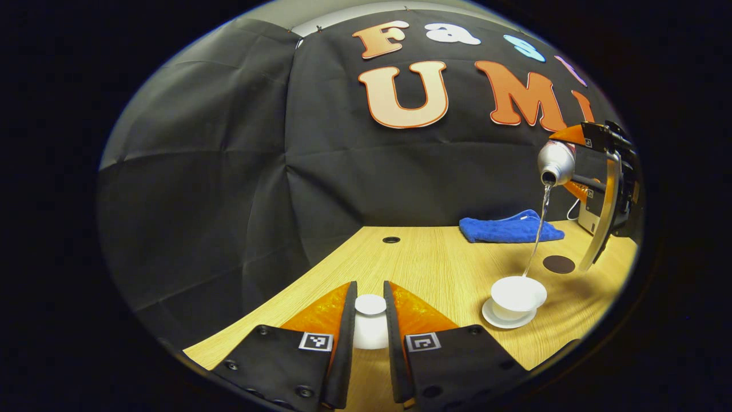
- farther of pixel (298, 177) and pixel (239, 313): pixel (298, 177)
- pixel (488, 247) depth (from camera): 0.413 meters
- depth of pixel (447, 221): 0.619 meters
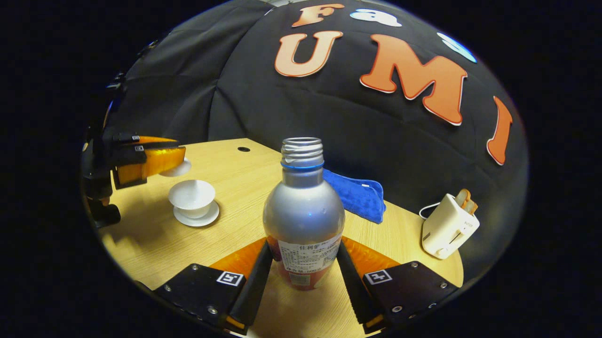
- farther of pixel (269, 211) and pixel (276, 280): pixel (276, 280)
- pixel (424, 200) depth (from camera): 0.410 meters
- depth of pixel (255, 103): 0.630 meters
